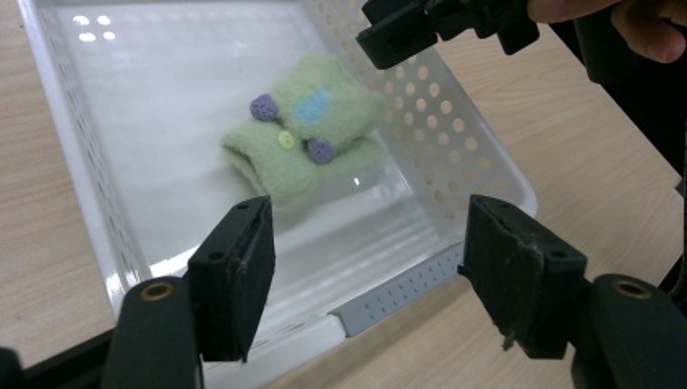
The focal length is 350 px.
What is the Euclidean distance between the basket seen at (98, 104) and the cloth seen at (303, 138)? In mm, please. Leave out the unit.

132

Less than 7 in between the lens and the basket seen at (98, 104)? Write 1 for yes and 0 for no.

0

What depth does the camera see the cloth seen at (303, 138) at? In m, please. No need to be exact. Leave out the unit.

0.21

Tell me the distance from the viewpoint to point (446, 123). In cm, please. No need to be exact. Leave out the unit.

24

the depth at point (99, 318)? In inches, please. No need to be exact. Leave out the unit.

7

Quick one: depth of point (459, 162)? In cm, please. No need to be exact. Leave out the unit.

24

